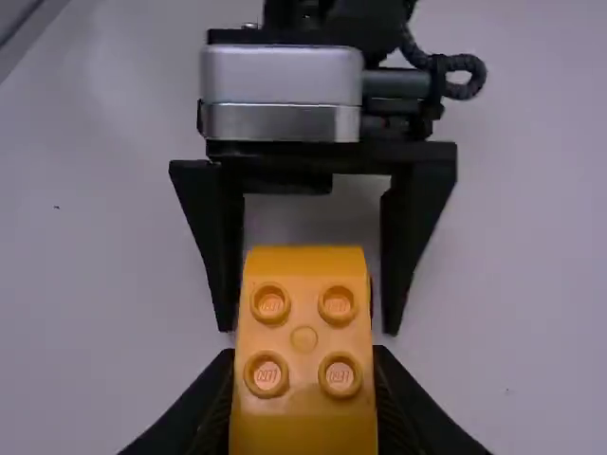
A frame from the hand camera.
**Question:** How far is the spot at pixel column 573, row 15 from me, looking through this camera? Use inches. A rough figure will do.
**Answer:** about 14 in

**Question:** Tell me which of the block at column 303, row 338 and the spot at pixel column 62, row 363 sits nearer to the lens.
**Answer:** the block at column 303, row 338

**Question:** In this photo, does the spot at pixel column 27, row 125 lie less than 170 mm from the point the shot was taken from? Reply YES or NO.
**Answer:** NO

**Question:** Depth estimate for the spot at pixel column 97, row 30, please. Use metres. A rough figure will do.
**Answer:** about 0.35 m

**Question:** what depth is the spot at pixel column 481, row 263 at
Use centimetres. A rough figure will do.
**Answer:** about 21 cm

